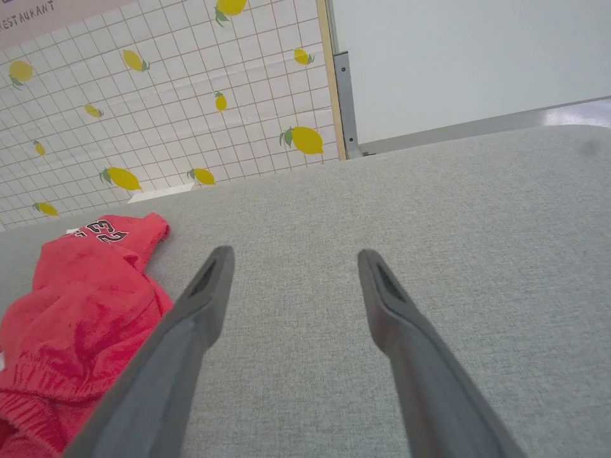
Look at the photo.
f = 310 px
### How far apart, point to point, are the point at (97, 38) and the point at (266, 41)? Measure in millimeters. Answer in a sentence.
Measured point to point, the point at (97, 38) and the point at (266, 41) are 417 millimeters apart.

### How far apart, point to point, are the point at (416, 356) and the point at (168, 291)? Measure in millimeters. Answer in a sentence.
Measured point to point, the point at (416, 356) and the point at (168, 291) are 236 millimeters apart.

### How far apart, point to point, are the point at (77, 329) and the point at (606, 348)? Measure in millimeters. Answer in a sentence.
Measured point to point, the point at (77, 329) and the point at (606, 348) are 291 millimeters apart.

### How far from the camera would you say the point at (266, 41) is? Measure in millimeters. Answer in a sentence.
From where the picture was taken, the point at (266, 41) is about 741 millimeters away.

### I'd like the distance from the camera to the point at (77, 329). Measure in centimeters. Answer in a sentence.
Measured from the camera, the point at (77, 329) is 17.4 centimeters away.

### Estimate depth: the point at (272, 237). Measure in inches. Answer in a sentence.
The point at (272, 237) appears at a camera distance of 11.5 inches.

